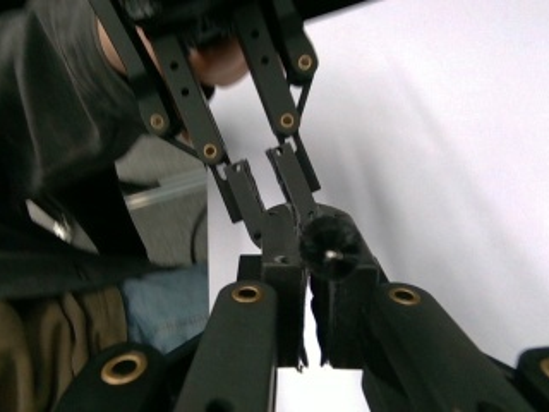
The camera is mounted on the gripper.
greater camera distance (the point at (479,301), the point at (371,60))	point at (371,60)
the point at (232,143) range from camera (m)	0.344
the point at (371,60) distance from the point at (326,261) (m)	0.341
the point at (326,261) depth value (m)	0.069
